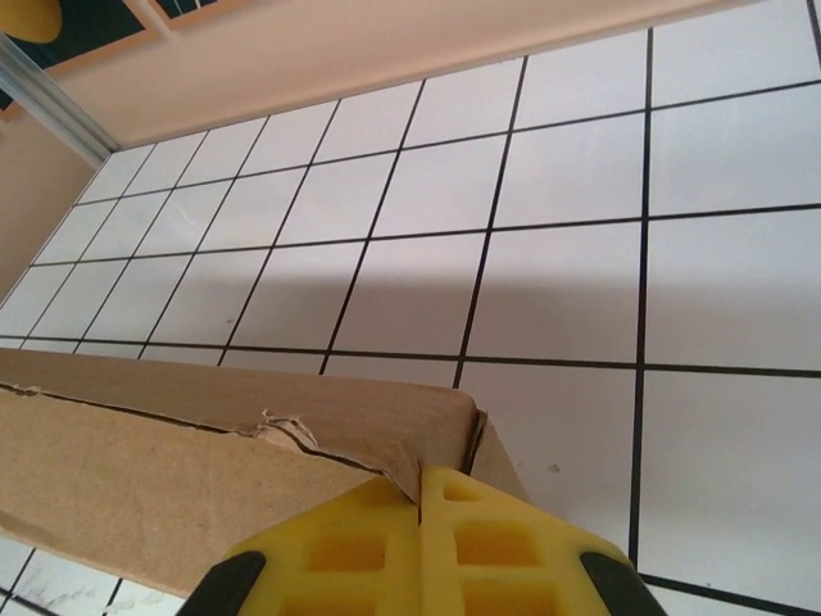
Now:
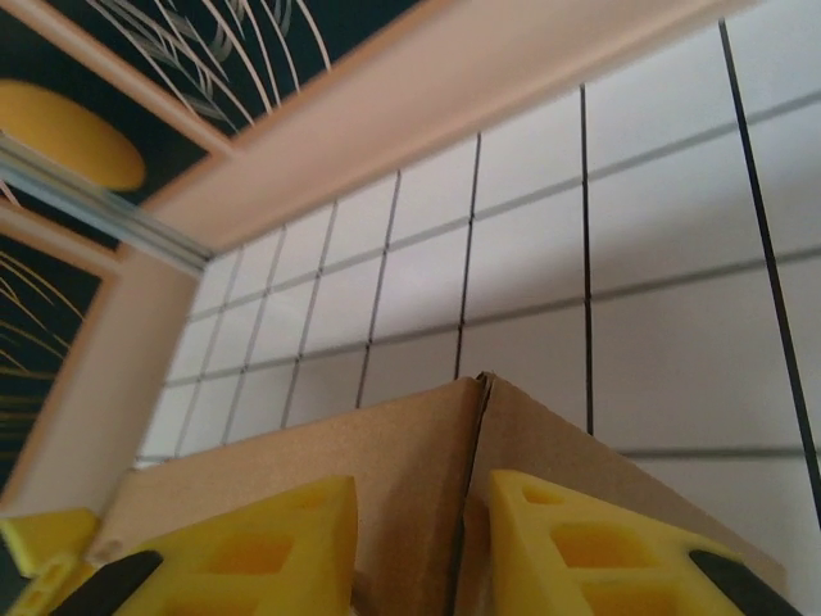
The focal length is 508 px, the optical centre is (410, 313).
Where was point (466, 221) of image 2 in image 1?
[394, 151]
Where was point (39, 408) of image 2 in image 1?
out of view
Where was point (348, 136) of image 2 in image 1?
[296, 51]
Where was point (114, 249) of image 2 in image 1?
[4, 107]
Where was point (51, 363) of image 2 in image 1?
out of view
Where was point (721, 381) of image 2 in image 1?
[585, 307]
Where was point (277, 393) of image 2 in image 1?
[163, 283]
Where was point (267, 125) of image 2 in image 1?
[214, 11]
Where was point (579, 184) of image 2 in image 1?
[504, 135]
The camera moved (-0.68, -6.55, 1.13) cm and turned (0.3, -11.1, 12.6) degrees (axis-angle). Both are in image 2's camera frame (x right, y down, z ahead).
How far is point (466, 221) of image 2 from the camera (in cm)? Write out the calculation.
Same point in image 1: (394, 151)
Lens distortion: small
With the camera's turn undone = (394, 151) rotated by (-0.3, 11.1, -12.6) degrees = (457, 150)
Parallax in y = 150 - 221 = -71 px
Pixels from centre = 150 - 313 = -163 px
Depth = (focal length * move down - pixels from centre * move ahead) / parallax = (508 * (-6.55) - (-163) * 1.13) / (-71) = (-3327.4 - (-184.19)) / (-71) = -3143.21 / (-71) = 44.3 cm
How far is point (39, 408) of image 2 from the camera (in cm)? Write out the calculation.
Same point in image 1: out of view, so can't triangulate
Estimated depth: about 63.8 cm
